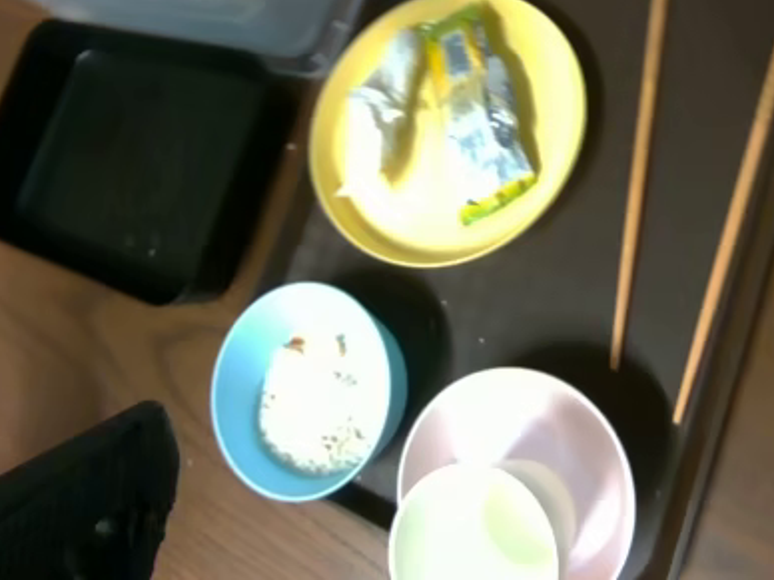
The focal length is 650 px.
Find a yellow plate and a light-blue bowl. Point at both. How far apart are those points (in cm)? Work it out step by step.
Yellow plate: pixel (397, 222), depth ~ 41.8 cm
Light-blue bowl: pixel (300, 307), depth ~ 40.4 cm
Gap in the image plane ~ 8.0 cm
Depth gap = 41.8 - 40.4 = 1.4 cm
Total distance = sqrt(gap in the image plane**2 + depth gap**2) = sqrt(8.0**2 + 1.4**2) = 8.1 cm
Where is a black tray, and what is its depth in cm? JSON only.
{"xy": [513, 309], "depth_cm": 38.0}
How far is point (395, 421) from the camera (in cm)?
36.6
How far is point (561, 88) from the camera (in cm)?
39.2
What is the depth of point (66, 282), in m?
0.511
